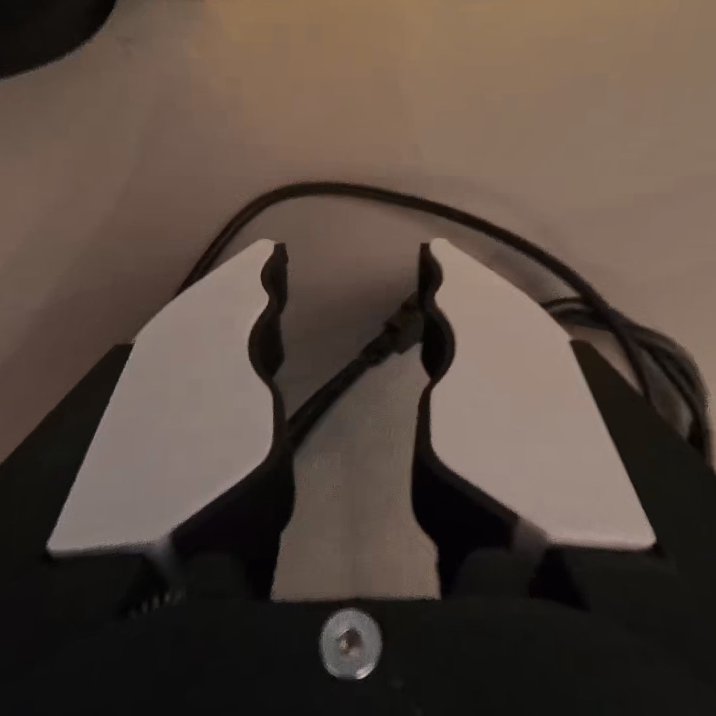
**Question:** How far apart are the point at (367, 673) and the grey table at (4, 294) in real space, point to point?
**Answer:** about 8.7 in

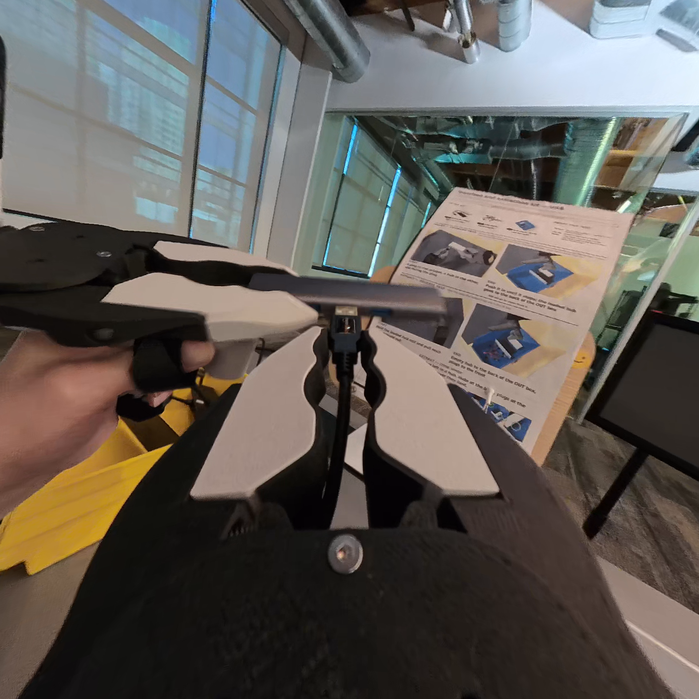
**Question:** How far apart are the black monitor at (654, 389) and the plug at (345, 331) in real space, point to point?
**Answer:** about 35.8 in

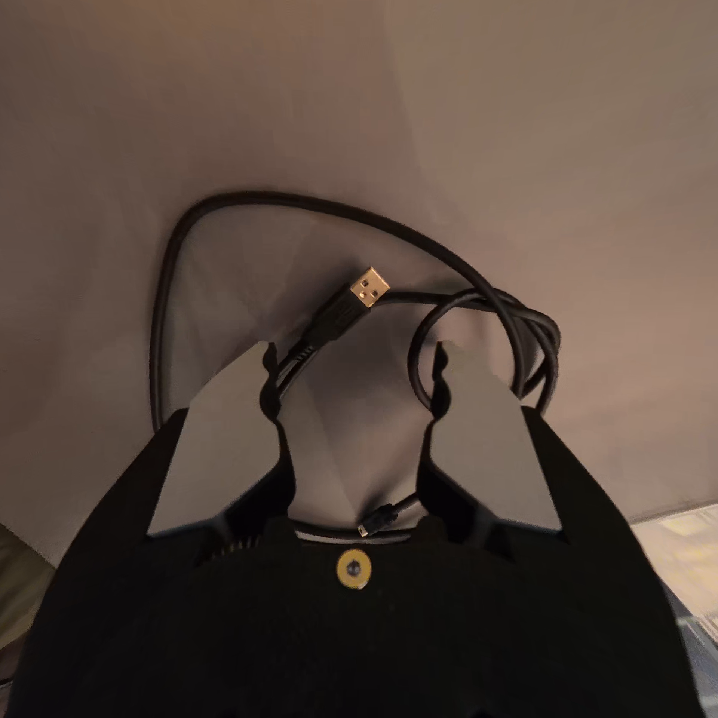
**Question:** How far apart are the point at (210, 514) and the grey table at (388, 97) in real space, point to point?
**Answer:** about 5.8 in

